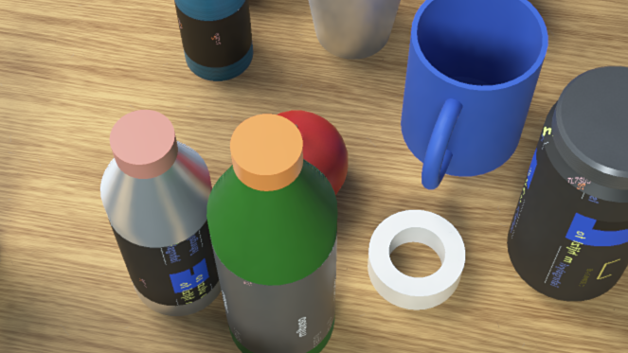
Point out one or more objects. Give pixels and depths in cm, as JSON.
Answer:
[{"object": "cup", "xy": [354, 8], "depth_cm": 62.8}, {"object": "mug", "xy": [471, 53], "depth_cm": 65.1}]

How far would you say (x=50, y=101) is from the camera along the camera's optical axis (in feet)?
2.197

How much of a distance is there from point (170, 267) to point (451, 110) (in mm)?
172

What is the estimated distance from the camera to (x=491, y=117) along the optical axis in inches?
23.04

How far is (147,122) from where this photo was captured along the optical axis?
1.592ft

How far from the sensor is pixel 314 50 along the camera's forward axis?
68.9cm

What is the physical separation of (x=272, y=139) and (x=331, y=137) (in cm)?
16.4

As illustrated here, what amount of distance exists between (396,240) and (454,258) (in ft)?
0.120

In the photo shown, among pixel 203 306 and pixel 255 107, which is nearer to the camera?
pixel 203 306

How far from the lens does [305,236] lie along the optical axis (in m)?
0.463

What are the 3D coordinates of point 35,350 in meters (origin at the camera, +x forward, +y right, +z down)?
(0.585, -0.156, 0.097)

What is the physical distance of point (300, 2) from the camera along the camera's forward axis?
709 mm

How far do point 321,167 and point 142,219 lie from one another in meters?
0.125

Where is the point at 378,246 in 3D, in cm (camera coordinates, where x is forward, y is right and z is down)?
(59.5, 3.6, 4.0)

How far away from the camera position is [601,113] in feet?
1.617

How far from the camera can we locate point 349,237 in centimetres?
61.9
